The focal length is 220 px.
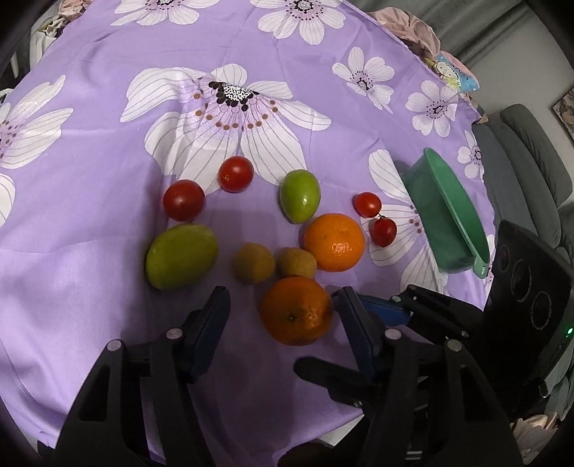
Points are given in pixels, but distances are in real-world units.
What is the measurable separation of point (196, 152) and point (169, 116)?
0.041 metres

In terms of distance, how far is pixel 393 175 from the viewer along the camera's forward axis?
0.843 ft

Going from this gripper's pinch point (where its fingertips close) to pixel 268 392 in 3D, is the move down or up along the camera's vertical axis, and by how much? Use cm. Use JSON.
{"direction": "down", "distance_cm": 6.6}

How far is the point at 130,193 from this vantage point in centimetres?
10.1

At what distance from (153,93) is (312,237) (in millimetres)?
186

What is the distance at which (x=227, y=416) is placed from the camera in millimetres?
95

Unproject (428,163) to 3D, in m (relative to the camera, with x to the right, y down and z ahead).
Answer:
(0.177, -0.089, 0.225)

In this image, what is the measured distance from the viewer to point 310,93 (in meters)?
0.308

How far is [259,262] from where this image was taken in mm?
133

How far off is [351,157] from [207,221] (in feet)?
0.632

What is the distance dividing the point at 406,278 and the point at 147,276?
0.775ft

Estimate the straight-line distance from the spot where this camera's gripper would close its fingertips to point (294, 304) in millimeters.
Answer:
17

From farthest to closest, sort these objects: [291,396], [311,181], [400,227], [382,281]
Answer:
[400,227] > [382,281] > [311,181] > [291,396]

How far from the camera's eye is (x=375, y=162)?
0.863 ft

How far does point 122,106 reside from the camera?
0.137 metres

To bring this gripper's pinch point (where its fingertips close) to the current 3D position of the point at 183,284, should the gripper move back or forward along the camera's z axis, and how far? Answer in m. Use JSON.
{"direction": "back", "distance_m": 0.026}

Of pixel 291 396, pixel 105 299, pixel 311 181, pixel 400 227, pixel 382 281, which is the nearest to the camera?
pixel 105 299

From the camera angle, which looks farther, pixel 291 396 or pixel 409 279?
pixel 409 279

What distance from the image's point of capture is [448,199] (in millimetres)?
199

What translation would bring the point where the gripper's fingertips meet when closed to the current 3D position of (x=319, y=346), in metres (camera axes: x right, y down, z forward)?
(0.024, 0.048, 0.016)

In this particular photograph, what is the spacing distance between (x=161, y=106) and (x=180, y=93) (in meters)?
0.029

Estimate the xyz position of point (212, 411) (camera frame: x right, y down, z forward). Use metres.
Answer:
(-0.044, 0.104, 0.093)

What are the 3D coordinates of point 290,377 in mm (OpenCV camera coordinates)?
(2, 96, 126)

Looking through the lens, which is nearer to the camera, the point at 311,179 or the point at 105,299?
the point at 105,299

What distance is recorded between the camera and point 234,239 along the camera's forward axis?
15.3 cm

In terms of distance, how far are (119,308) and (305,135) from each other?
23.2cm

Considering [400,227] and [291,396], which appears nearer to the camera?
[291,396]
